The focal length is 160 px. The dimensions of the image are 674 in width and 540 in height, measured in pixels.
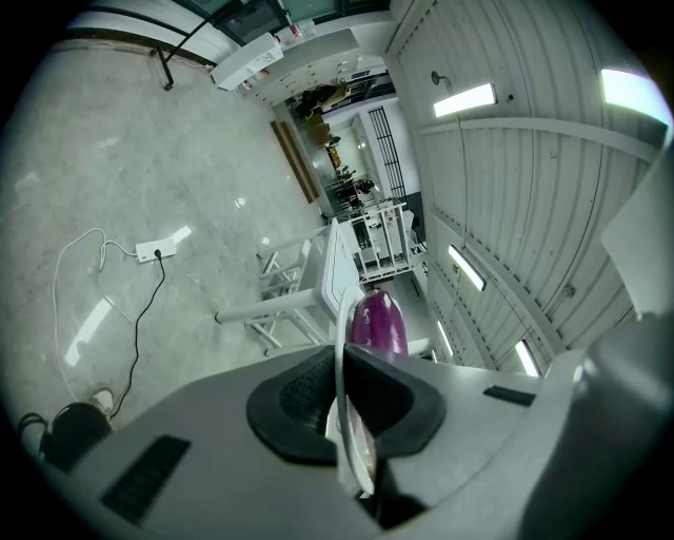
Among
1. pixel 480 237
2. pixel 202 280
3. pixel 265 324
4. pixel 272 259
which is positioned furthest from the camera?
pixel 480 237

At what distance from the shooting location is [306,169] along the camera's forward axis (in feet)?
10.453

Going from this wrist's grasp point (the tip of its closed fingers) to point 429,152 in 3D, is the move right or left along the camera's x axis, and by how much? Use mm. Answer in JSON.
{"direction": "right", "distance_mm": 2045}

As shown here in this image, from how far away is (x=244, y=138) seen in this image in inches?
58.38

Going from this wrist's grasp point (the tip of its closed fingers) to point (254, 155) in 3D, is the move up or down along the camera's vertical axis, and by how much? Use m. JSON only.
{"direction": "up", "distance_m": 1.507}

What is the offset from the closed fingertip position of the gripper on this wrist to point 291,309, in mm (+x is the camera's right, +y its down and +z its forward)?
(-222, 132, 593)

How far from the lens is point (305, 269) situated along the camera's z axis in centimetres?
92.3

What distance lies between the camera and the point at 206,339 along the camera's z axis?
747 millimetres

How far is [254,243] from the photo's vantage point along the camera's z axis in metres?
1.397

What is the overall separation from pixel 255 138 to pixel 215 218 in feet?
5.306

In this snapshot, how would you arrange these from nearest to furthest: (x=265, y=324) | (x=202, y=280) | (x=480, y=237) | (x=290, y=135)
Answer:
1. (x=202, y=280)
2. (x=265, y=324)
3. (x=480, y=237)
4. (x=290, y=135)

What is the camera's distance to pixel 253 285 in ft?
4.104

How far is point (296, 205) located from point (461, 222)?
3279mm

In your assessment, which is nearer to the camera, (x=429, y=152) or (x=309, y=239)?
(x=309, y=239)

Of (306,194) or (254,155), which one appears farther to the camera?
(306,194)

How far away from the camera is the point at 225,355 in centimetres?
82.1

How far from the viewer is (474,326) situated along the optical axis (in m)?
3.004

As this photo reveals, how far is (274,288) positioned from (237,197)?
928 millimetres

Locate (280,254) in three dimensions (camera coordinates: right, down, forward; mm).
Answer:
(-648, -165, 1740)

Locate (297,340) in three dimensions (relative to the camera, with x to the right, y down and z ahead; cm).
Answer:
(-42.3, 74.2, 156.2)

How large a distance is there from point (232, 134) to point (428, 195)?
4223 millimetres

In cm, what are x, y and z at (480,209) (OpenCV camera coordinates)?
(237.5, -99.8, 203.8)

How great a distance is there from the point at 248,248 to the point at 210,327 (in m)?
0.741

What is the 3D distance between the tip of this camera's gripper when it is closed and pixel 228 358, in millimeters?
1138

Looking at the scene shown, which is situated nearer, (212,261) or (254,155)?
(212,261)

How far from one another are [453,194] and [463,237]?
3.027 feet

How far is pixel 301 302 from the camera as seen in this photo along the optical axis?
0.669m
